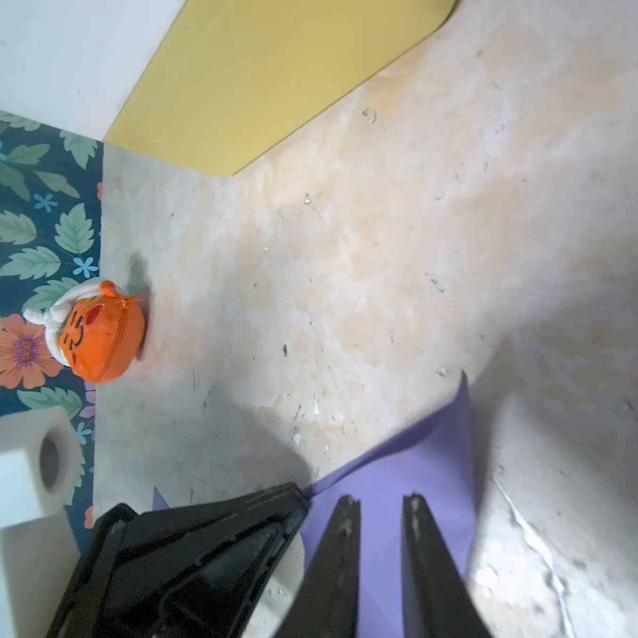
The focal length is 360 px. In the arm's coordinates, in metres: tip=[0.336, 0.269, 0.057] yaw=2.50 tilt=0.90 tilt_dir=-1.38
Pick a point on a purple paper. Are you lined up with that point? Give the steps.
Purple paper: pixel (422, 463)
Going straight down, the gripper lands at: (461, 470)
Offset right in the image ≈ -0.017 m
Offset up in the image ≈ -0.001 m
Image right, in the arm's axes = (cos(yaw), sin(yaw)) = (cos(2.50), sin(2.50)) = (-0.801, 0.598)
Image up, in the arm's axes = (-sin(yaw), cos(yaw)) = (-0.598, -0.801)
Move = offset right × image right + offset up × image up = -0.017 × (-0.801, 0.598) + (-0.001) × (-0.598, -0.801) = (0.014, -0.009) m
New position = tip + move = (0.336, 0.269) + (0.014, -0.009) = (0.350, 0.260) m
Distance to move = √(0.014² + (-0.009)²) = 0.017 m
Lined up (within 0.02 m)? 0.017 < 0.02, so yes
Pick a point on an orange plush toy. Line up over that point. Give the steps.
Orange plush toy: pixel (93, 324)
Going straight down, the gripper lands at: (461, 470)
Offset right in the image ≈ -0.357 m
Offset up in the image ≈ 0.059 m
Image right, in the arm's axes = (cos(yaw), sin(yaw)) = (cos(2.50), sin(2.50)) = (-0.801, 0.598)
Image up, in the arm's axes = (-sin(yaw), cos(yaw)) = (-0.598, -0.801)
Move = offset right × image right + offset up × image up = -0.357 × (-0.801, 0.598) + 0.059 × (-0.598, -0.801) = (0.251, -0.261) m
New position = tip + move = (0.336, 0.269) + (0.251, -0.261) = (0.587, 0.008) m
Distance to move = √(0.251² + (-0.261)²) = 0.362 m
Lined up before moving (within 0.02 m)? 0.362 ≥ 0.02, so no
